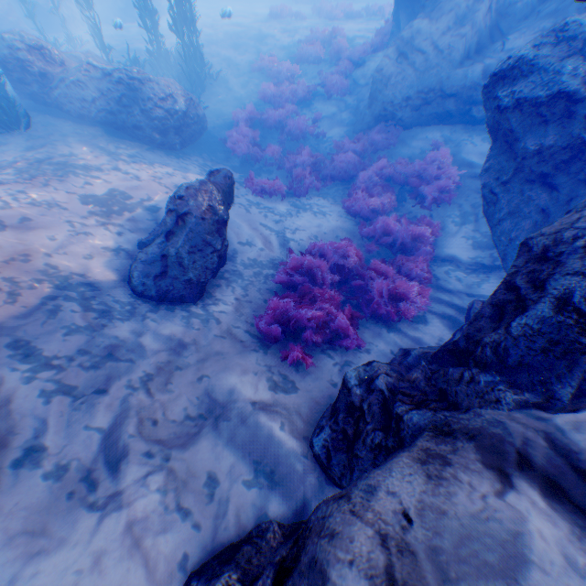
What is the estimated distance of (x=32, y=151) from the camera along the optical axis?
7.76 metres

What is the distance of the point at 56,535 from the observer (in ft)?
7.37

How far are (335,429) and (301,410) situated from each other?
739 mm

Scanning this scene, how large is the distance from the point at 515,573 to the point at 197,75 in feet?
57.3

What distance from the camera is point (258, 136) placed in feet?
38.6

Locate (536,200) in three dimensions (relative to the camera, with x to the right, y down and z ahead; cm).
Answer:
(490, -187, 590)

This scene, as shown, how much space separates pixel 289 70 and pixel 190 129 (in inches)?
304

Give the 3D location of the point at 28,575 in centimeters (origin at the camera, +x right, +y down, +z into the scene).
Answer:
(-185, 198, 206)

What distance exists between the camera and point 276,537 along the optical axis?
8.32ft

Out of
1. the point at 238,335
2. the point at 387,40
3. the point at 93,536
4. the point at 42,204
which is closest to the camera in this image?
the point at 93,536

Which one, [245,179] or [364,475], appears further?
[245,179]

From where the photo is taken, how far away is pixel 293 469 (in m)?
3.09

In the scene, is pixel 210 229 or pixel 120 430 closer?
pixel 120 430

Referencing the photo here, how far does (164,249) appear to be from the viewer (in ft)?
16.2

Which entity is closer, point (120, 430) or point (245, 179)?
point (120, 430)

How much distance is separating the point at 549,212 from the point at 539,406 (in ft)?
17.1

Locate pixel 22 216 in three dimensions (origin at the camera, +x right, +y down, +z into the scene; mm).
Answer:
(-4859, -1373, 5262)

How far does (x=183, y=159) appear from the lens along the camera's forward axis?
9930 mm

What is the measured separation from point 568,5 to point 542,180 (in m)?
6.13

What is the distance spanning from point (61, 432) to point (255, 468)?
1906mm

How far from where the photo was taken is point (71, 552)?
2.20 m

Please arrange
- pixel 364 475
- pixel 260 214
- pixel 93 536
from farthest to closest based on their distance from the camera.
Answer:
pixel 260 214 > pixel 93 536 > pixel 364 475

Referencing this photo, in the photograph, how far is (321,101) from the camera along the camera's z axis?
13305 millimetres
